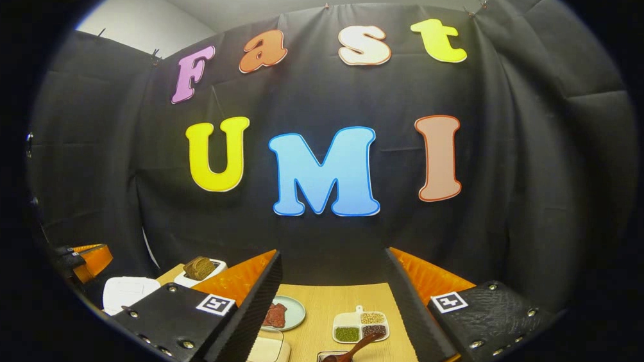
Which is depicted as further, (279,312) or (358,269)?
(358,269)

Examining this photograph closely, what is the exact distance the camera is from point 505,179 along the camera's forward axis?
1.582ft

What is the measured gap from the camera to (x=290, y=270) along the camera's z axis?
26.34 inches

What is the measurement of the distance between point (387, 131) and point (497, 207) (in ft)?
1.625

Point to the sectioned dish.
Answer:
[359, 327]

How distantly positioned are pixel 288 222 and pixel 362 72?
2.011ft

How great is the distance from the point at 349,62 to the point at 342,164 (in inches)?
15.82

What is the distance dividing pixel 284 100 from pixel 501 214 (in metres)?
0.877

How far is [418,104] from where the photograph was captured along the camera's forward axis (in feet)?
1.803

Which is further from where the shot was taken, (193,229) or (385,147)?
(193,229)

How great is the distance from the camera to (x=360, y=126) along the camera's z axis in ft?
1.923

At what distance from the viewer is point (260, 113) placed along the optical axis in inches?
25.28

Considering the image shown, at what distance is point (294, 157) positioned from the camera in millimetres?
625

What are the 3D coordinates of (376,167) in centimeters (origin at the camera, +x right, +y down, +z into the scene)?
(15.8, -4.3, 58.4)

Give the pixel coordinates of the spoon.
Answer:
[342,357]

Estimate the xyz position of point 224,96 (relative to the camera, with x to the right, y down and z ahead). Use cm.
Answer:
(-37.9, -35.8, 66.1)

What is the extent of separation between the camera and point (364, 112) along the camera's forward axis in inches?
22.94

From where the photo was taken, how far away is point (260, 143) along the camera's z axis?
647 millimetres
